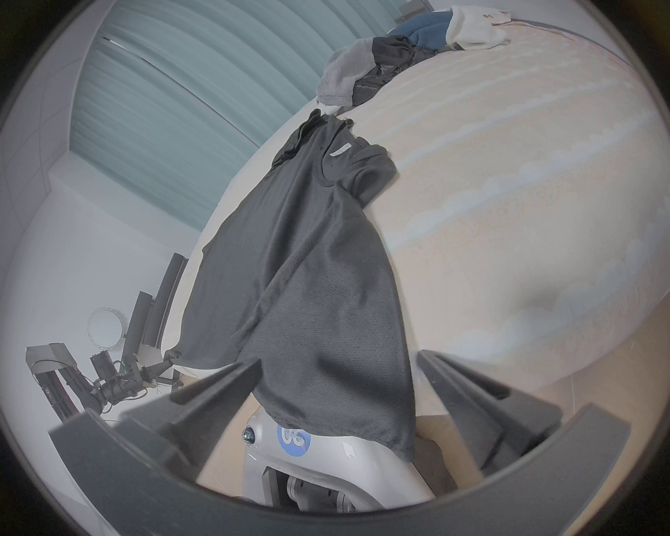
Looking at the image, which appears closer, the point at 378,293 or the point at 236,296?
the point at 378,293

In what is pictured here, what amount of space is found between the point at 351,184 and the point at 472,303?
126mm

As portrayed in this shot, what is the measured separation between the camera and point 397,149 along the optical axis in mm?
154

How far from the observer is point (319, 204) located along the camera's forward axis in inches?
7.53

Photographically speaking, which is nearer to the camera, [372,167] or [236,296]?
[372,167]

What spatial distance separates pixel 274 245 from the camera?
0.193 meters

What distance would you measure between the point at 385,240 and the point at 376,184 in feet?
0.184

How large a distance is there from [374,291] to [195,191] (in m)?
2.534

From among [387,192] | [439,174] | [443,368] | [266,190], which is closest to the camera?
[443,368]

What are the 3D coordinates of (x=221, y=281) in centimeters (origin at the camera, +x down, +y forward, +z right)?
(2.4, 29.9, -20.5)

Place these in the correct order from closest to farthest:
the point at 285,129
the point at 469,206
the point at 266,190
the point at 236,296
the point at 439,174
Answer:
1. the point at 469,206
2. the point at 439,174
3. the point at 236,296
4. the point at 266,190
5. the point at 285,129

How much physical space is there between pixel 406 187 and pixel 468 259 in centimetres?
7.5

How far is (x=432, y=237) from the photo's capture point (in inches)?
3.88

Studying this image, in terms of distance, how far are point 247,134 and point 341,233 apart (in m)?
1.831

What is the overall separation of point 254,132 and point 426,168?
70.83 inches

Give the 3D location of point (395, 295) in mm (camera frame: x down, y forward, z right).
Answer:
(15, 100, 35)

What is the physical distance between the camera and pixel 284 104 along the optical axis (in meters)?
1.118

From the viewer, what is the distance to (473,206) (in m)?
0.088

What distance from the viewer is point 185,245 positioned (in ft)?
7.013

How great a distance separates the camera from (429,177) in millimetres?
117

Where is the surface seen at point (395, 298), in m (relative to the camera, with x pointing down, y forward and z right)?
(0.017, 0.099, 0.035)

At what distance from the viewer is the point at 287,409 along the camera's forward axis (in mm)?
107

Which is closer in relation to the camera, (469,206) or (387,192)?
(469,206)
